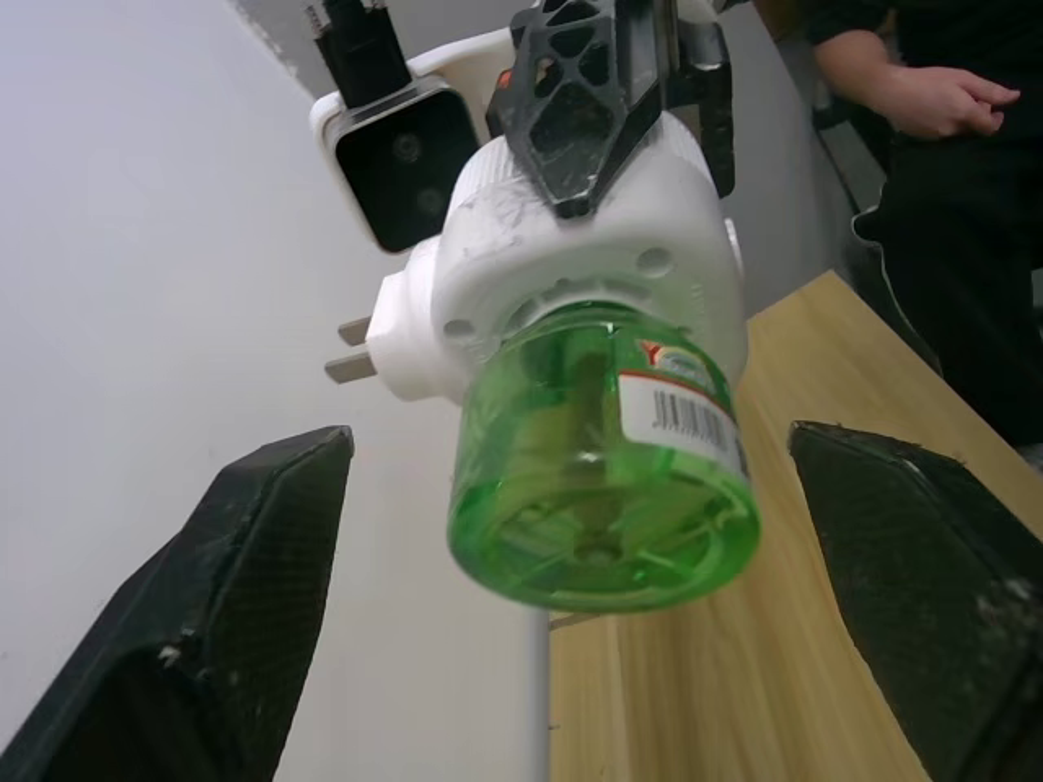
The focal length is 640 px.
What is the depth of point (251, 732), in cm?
6.5
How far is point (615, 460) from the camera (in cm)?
7.7
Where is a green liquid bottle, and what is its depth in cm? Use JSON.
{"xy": [603, 497], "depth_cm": 8.0}
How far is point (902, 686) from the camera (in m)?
0.07
